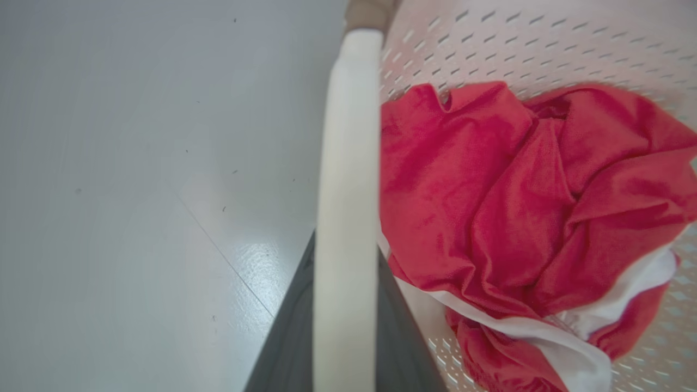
The photo places the spot at pixel <211, 78> at a depth of twenty-one centimetres.
The range from the camera to the spot at pixel <275, 99> is twenty-one centimetres.
The spot at pixel <178, 83> appears at a camera distance of twenty centimetres.
Along the camera's viewing axis, the spot at pixel <556, 294> is sixteen centimetres out.
